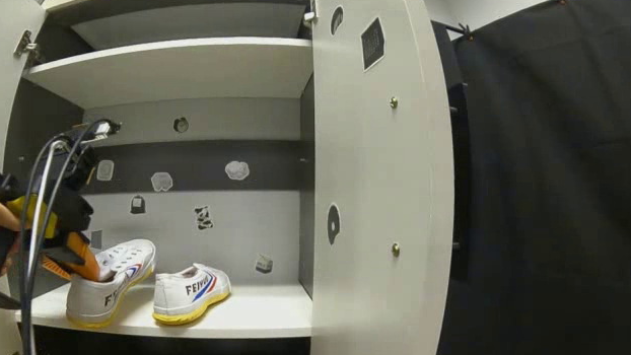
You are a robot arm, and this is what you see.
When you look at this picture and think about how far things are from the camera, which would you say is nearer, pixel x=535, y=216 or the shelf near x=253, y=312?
the shelf near x=253, y=312
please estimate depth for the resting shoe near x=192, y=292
about 38.3 cm
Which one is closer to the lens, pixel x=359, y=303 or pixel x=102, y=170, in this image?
pixel x=359, y=303
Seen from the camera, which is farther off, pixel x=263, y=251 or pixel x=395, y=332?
pixel x=263, y=251
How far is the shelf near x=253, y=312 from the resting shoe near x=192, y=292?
about 10.0 cm
